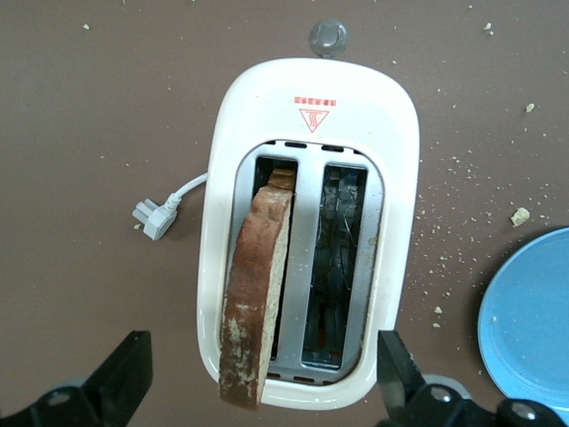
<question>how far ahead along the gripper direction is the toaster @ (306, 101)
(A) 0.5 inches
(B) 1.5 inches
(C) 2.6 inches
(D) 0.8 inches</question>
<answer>C</answer>
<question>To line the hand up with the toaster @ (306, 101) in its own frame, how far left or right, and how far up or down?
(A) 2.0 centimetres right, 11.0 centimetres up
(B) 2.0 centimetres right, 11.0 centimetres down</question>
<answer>A</answer>
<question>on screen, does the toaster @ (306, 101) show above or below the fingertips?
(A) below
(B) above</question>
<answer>B</answer>
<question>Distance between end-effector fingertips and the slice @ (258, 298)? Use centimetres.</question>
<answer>1.7 centimetres.</answer>
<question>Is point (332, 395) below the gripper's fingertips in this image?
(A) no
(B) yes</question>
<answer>B</answer>
